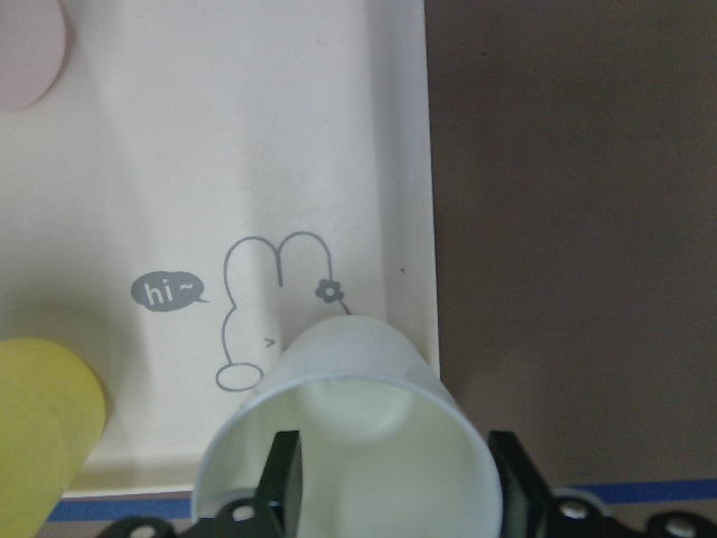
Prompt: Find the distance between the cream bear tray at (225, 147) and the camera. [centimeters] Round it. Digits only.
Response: 20

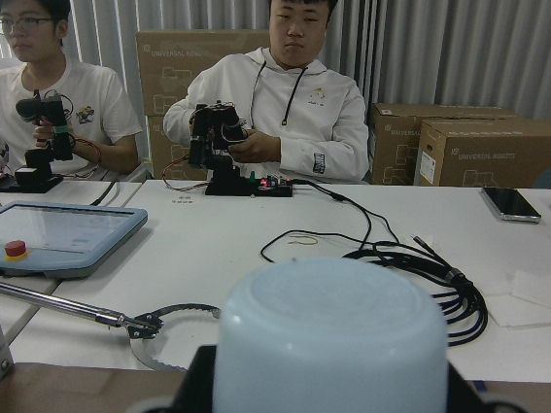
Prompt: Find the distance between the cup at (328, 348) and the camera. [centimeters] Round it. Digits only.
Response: 10

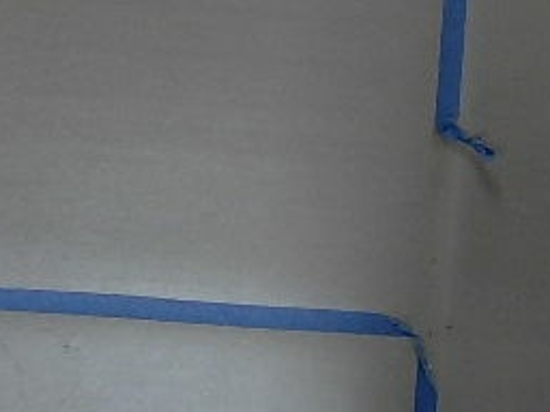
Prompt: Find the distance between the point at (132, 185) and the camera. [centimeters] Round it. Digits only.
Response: 44

